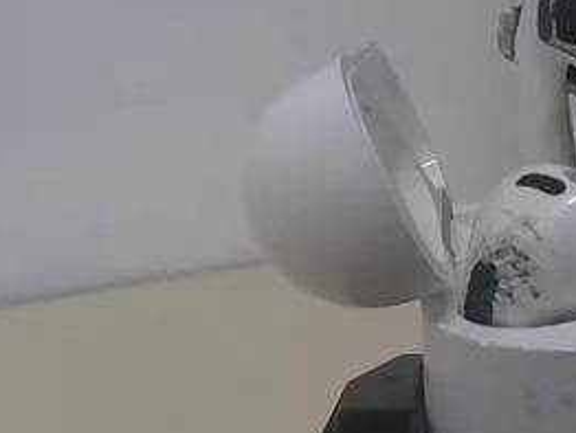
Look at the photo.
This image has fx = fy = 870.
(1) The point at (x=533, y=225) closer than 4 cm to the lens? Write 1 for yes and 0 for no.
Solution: 0
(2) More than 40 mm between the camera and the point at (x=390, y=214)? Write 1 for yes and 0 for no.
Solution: 1
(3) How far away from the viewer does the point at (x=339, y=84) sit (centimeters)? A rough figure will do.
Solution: 7 cm
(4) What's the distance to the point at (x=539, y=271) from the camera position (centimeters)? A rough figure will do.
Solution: 7 cm
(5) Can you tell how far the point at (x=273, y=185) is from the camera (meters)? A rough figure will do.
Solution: 0.07 m
